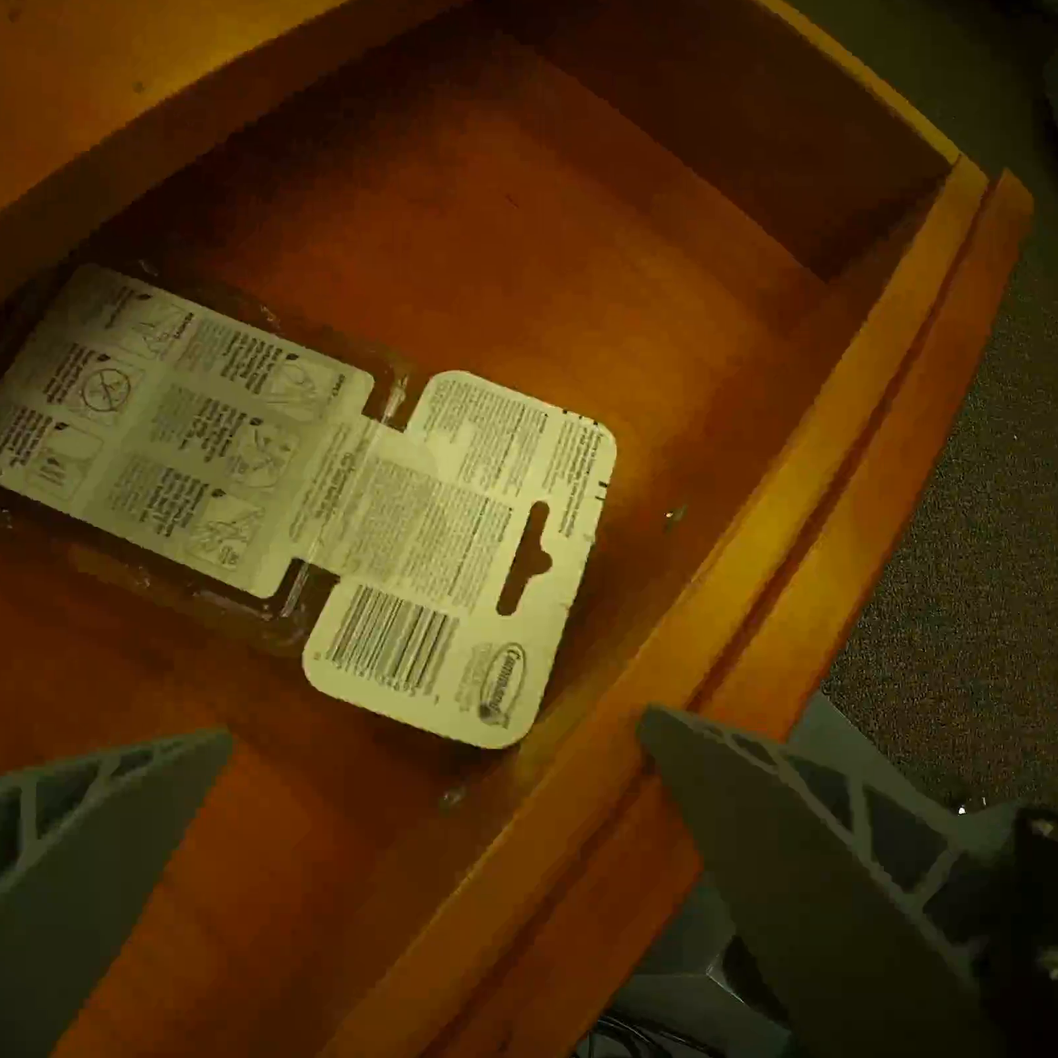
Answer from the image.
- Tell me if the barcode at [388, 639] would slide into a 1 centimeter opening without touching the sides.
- Nope.
